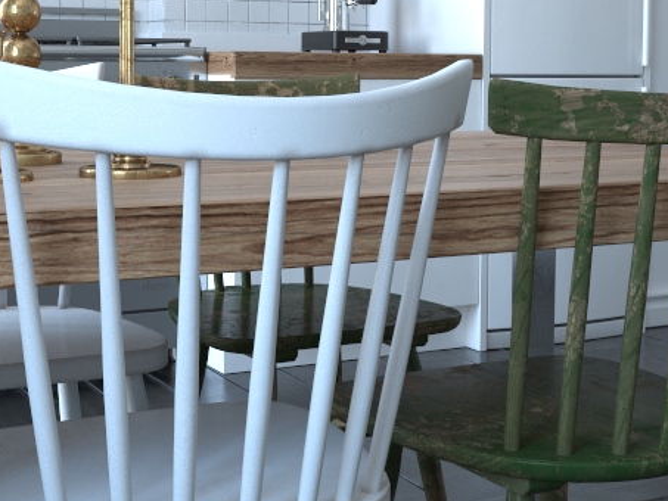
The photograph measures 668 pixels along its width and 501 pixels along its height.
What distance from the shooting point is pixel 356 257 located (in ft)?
3.90

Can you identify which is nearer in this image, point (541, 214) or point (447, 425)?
point (541, 214)

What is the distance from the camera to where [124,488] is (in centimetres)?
107

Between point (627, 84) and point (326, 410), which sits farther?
point (627, 84)

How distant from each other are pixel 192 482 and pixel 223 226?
22 cm

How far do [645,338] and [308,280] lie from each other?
2014 mm

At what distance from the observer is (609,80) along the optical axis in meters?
3.94

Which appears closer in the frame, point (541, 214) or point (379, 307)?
point (379, 307)

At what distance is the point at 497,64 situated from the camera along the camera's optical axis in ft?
12.4

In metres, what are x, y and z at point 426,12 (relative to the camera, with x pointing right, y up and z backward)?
(0.29, 0.74, -4.01)

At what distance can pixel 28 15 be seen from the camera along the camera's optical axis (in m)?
1.60

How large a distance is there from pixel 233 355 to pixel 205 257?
248cm

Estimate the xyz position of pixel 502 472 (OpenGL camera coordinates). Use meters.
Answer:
(0.17, -0.23, -1.34)

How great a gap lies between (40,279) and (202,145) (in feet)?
0.63

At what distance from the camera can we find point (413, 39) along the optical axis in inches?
161

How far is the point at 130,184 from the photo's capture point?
1329mm

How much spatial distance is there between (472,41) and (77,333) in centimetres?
215

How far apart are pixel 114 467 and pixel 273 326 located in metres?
0.17

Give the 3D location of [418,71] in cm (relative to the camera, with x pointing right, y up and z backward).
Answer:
(24, 51, -365)

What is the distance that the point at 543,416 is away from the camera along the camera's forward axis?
1.48 m

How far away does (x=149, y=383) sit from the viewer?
3.47 metres

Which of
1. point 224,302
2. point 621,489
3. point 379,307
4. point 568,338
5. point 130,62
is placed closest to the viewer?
point 379,307

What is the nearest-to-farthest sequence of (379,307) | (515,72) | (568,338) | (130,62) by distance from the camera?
(379,307) → (568,338) → (130,62) → (515,72)
